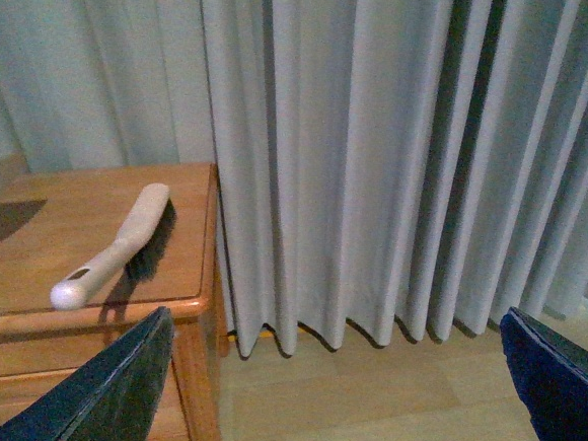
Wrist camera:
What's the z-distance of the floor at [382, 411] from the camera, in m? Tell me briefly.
The floor at [382, 411] sits 0.866 m from the camera.
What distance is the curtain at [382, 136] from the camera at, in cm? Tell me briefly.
In this image, the depth of the curtain at [382, 136] is roughly 79.4 cm.
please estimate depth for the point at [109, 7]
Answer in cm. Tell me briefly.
The point at [109, 7] appears at a camera distance of 65.3 cm.
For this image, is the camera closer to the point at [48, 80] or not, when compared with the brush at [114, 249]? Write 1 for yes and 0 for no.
0
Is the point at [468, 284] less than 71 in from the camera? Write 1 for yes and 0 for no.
1
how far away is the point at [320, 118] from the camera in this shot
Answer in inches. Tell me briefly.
Measured from the camera, the point at [320, 118] is 30.5 in away.
